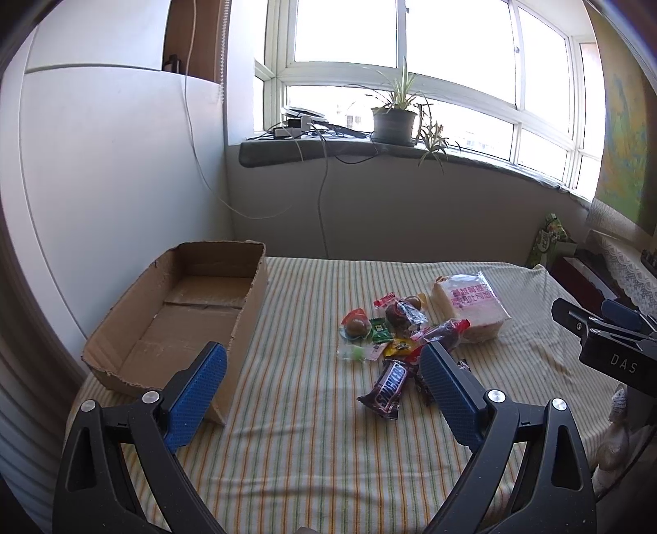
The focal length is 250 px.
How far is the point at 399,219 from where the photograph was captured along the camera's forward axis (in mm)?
749

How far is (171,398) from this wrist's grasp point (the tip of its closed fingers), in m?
0.083

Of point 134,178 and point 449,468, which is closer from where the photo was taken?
point 449,468

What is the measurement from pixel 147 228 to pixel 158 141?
16.8 cm

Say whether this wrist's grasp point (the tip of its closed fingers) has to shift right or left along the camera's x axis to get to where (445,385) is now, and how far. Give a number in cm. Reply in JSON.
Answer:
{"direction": "right", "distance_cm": 4.5}

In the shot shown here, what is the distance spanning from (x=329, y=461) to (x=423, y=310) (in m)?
0.245

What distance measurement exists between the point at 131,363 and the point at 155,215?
28.3cm

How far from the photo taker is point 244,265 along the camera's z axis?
38.4 centimetres

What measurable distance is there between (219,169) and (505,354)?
2.550ft

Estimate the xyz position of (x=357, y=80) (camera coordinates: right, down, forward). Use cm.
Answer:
(19.1, -107.3, 110.3)

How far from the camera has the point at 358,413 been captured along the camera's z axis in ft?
0.692

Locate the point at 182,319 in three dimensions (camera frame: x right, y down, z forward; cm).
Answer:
(-19.2, 6.3, 30.3)

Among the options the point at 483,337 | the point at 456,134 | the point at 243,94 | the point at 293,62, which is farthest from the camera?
the point at 456,134

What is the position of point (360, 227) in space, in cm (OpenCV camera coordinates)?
(11.4, -14.0, 76.7)

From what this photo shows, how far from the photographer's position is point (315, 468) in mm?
163

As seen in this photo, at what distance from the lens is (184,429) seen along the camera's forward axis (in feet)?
0.205

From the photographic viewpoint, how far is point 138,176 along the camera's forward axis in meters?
0.321

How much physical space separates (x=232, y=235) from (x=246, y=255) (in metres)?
0.464

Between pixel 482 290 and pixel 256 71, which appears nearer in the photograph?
pixel 482 290

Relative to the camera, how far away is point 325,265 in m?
0.436

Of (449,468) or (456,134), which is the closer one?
(449,468)

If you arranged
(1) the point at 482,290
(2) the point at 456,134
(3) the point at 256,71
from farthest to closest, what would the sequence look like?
(2) the point at 456,134 → (3) the point at 256,71 → (1) the point at 482,290

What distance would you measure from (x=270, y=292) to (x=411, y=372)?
0.229 meters

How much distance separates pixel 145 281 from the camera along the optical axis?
29.2cm

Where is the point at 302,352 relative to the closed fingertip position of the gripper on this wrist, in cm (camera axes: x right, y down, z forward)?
(-2.4, 5.6, 15.0)

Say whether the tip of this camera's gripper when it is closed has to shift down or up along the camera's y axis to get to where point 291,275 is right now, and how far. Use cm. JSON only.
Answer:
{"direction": "up", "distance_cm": 3.1}

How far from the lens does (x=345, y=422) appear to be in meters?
0.203
